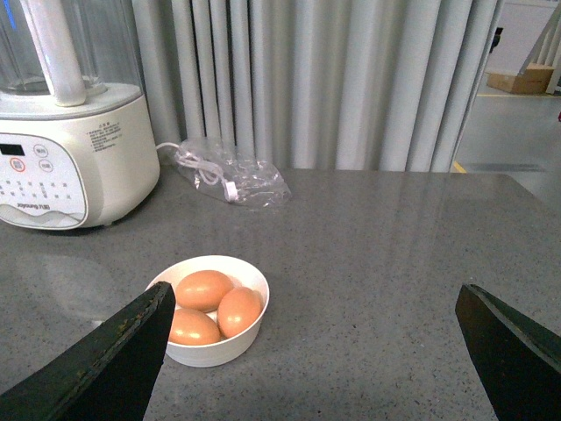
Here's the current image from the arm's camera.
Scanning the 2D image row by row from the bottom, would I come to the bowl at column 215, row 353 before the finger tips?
yes
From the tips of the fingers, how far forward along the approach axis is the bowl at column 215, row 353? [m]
0.121 meters
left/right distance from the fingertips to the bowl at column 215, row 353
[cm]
6.4 centimeters to the left
